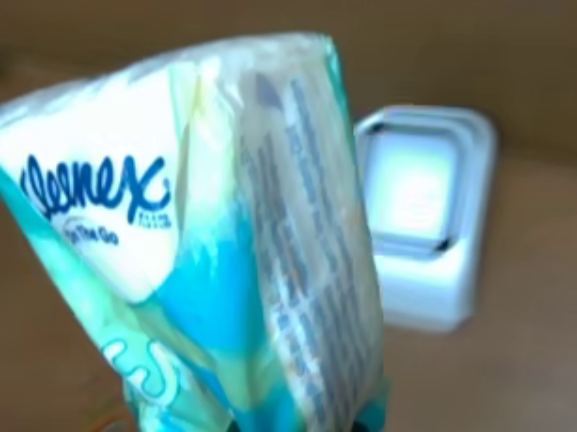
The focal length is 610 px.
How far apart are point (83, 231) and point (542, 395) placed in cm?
35.8

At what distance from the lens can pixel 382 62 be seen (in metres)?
0.419

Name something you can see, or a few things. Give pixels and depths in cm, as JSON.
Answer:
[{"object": "Kleenex tissue pack", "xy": [192, 252], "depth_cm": 7.0}, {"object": "white scanner", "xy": [421, 203], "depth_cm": 36.8}]

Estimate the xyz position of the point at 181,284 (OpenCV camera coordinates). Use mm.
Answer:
(-12, 8, 71)

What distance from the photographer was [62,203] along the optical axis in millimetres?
76

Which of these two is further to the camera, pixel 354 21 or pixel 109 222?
pixel 354 21

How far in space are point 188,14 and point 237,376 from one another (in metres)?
0.427

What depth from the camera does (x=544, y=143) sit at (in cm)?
42.4

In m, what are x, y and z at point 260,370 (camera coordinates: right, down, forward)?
(-0.003, 0.019, 0.074)

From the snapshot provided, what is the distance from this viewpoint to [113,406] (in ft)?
1.470

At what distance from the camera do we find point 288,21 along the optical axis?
1.384ft

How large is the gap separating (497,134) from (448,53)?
81 millimetres

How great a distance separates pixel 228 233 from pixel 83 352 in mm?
450

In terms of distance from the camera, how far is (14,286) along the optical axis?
53.5cm

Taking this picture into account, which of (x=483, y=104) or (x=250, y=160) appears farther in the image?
(x=483, y=104)

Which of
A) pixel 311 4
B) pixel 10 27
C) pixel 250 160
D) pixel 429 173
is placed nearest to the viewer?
pixel 250 160

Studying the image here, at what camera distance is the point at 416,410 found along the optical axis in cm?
38.3

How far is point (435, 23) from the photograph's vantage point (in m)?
0.370
